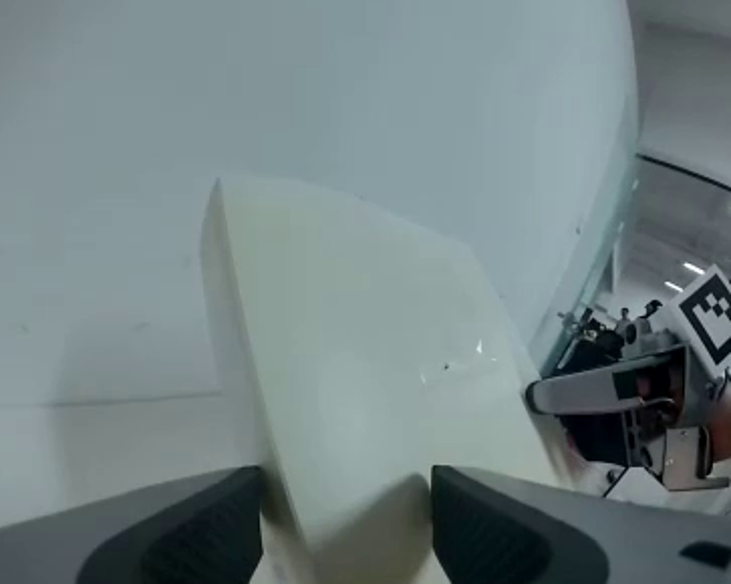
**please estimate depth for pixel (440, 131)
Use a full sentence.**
Looking through the camera, pixel (440, 131) is about 48 cm away.

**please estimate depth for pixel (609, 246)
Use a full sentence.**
Looking through the camera, pixel (609, 246) is about 187 cm away.

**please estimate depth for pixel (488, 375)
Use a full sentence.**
Looking through the camera, pixel (488, 375) is about 15 cm away.

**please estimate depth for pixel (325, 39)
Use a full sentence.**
Looking through the camera, pixel (325, 39) is about 30 cm away.

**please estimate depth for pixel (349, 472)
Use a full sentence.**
Looking through the camera, pixel (349, 472) is about 9 cm away.

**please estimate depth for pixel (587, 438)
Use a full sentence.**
Looking through the camera, pixel (587, 438) is about 21 cm away.

